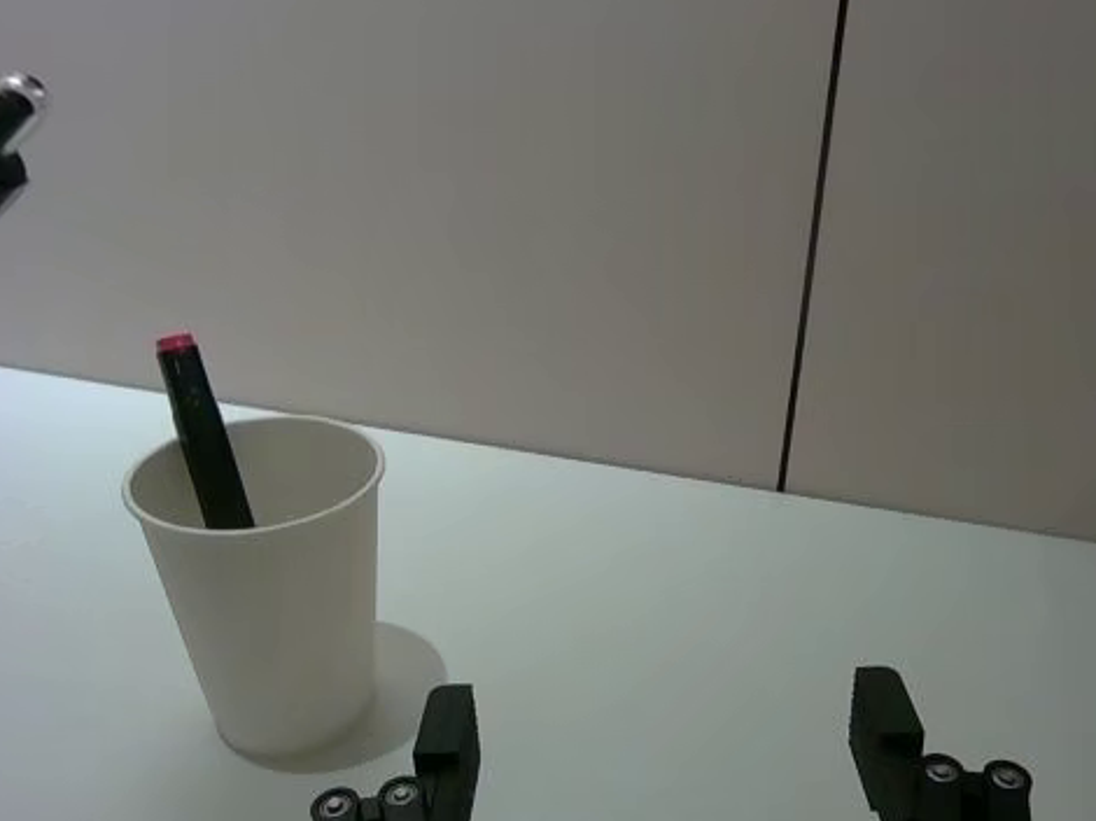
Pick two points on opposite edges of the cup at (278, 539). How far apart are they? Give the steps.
Physical size ≈ 13.0 cm
Endpoints: (231, 423), (353, 721)
Size in pixels = √((353 − 231)² + (721 − 423)²) = 322 px
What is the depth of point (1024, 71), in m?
0.426
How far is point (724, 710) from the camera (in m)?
0.404
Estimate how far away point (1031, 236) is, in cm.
46.0
